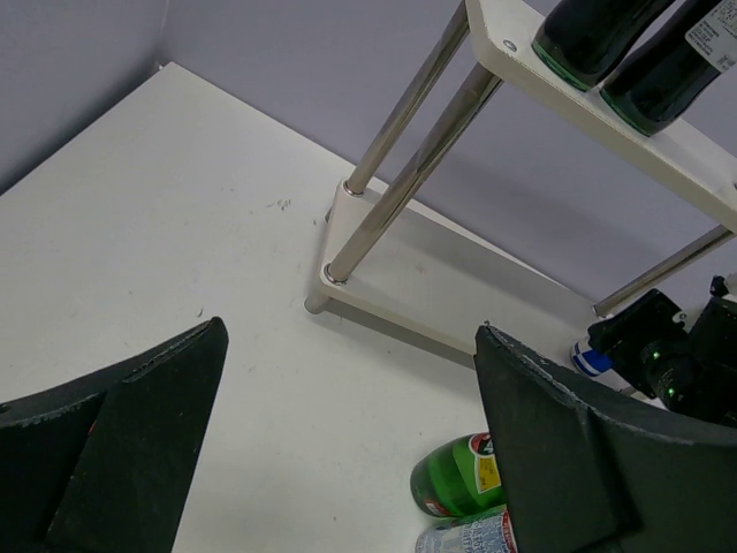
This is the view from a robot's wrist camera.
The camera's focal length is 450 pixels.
**Question:** please estimate depth for pixel [205, 525]
Tell me briefly.
**Answer:** It's roughly 36.5 centimetres from the lens.

**Question:** What's the distance to pixel [55, 313] from the camera position? Tell me briefly.
**Answer:** It's 40.4 centimetres away.

**Question:** From the camera's point of view, is pixel [717, 354] or pixel [561, 491] farther away? Tell me briefly.
**Answer:** Pixel [717, 354], it's more distant.

**Question:** Depth order question: does pixel [422, 363] come after pixel [167, 470] going away from the camera?
**Answer:** Yes.

**Question:** How far does pixel [393, 333] lie from the point of view of this shot? Tell me briefly.
**Answer:** Roughly 58.7 centimetres from the viewpoint.

**Question:** Straight-line distance, pixel [55, 313] to pixel [167, 470]? Tell me briefly.
**Answer:** Roughly 37.8 centimetres.

